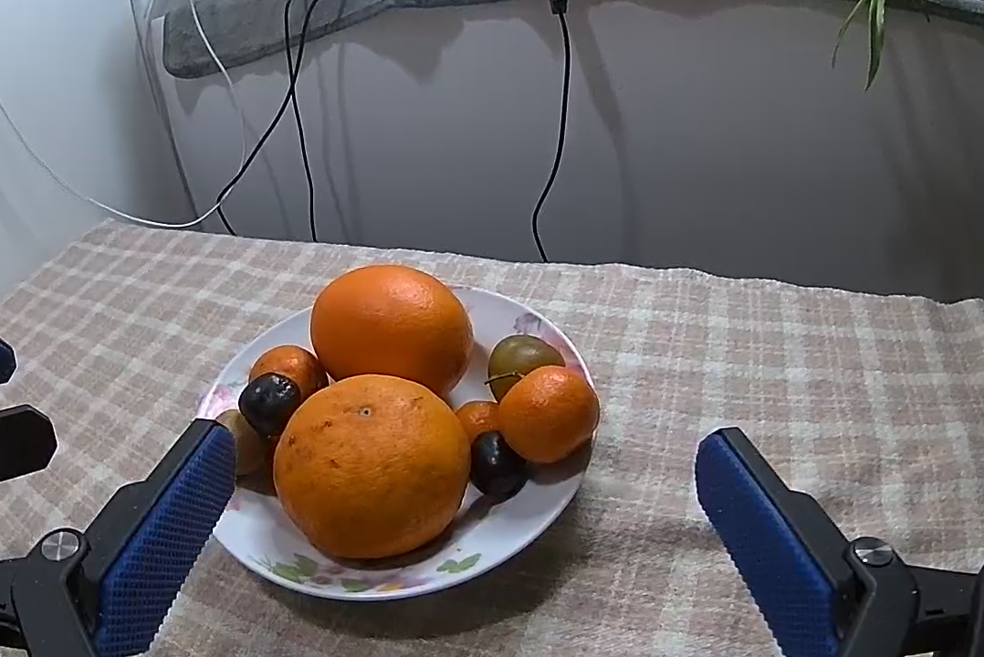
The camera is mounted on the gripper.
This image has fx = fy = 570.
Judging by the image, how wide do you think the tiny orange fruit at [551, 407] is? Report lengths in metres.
0.036 m, roughly.

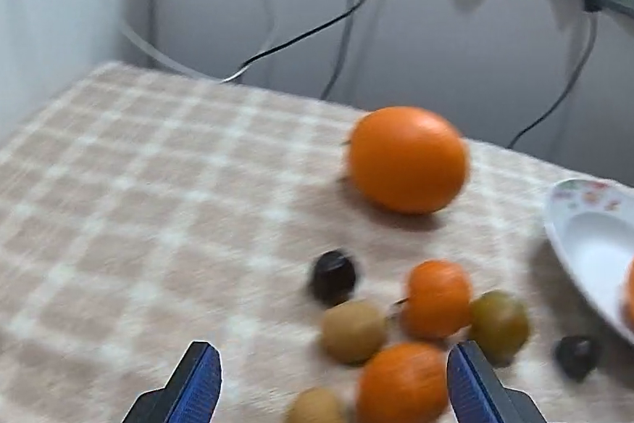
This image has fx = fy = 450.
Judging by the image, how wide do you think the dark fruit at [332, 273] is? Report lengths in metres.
0.022 m, roughly.

